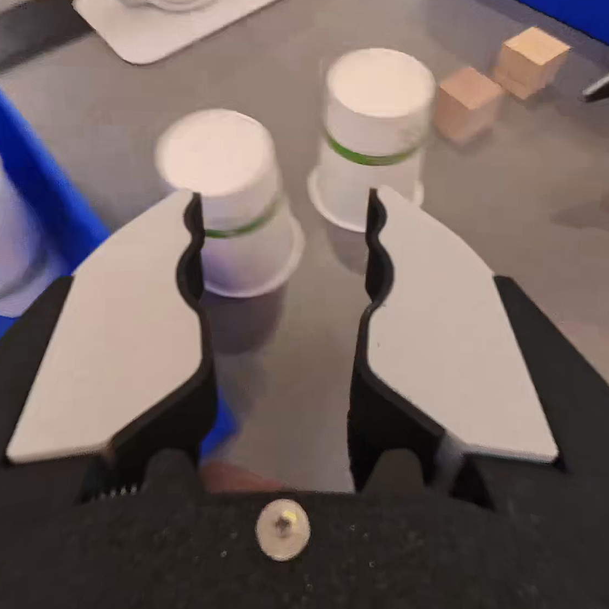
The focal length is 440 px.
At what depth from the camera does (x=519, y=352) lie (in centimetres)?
7.9

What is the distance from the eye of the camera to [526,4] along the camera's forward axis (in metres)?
0.430

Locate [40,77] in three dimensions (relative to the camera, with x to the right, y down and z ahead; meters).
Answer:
(-0.274, -0.237, 0.409)

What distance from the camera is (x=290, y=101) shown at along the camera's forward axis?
15.32 inches

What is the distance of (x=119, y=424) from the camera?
67 millimetres

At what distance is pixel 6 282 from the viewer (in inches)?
10.72

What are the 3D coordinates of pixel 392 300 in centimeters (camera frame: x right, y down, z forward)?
(1.7, -0.2, 8.7)

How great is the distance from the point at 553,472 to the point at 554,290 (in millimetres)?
292

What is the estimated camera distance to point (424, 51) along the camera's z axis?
411 mm

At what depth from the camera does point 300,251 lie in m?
0.332

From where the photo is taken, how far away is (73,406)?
2.71 inches

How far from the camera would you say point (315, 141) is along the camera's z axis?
370 millimetres

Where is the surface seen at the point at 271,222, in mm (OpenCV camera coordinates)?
(-21, -54, 268)
